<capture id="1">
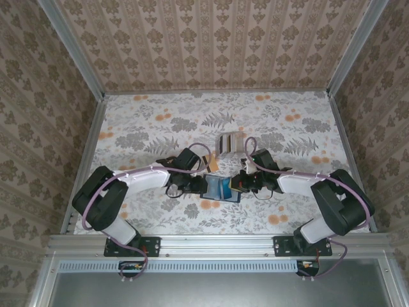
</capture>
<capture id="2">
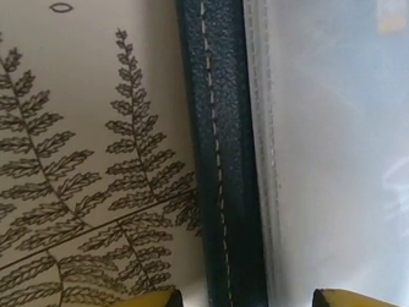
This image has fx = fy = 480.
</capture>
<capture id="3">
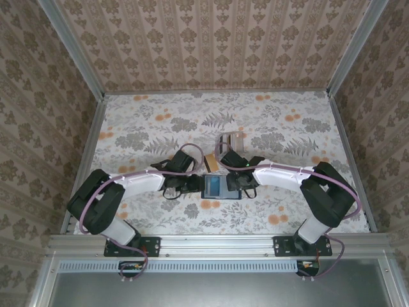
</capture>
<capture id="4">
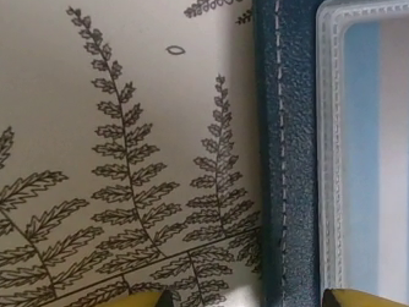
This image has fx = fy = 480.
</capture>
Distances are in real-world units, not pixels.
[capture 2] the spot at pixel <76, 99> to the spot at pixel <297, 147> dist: 4.1 cm
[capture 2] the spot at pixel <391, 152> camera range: 10.0 cm
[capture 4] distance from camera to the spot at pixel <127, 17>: 8.0 cm
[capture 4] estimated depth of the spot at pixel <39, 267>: 8.5 cm
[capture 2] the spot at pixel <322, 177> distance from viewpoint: 9.4 cm
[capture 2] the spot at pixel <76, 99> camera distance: 8.3 cm
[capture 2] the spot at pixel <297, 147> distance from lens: 9.0 cm
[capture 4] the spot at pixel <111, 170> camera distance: 8.5 cm
